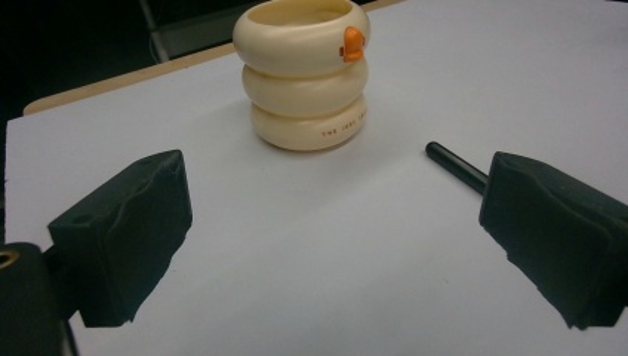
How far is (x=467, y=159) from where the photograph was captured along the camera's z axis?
0.252 meters

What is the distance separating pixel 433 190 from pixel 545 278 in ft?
0.533

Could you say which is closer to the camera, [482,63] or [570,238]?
[570,238]

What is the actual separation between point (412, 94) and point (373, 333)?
0.253m

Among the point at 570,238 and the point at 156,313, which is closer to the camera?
the point at 570,238

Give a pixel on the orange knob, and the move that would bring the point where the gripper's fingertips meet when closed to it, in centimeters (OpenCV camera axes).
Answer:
(353, 43), offset (1.6, -9.2, 10.3)

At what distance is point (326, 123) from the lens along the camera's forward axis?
0.249 metres

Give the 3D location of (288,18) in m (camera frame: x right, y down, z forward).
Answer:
(-0.022, -0.134, 0.270)

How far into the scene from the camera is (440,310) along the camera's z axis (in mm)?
164

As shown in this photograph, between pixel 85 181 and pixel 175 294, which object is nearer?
pixel 175 294

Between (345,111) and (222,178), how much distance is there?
0.360 feet

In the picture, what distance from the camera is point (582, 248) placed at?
6.2 centimetres

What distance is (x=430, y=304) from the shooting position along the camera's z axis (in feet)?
0.547

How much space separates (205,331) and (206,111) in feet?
0.756

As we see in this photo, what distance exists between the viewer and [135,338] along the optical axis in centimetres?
16.2

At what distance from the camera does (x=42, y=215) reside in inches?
9.13

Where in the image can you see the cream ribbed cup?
(307, 70)

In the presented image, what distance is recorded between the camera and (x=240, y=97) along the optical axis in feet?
1.156

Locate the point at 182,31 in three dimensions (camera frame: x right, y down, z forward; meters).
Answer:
(-0.655, -0.729, 1.594)
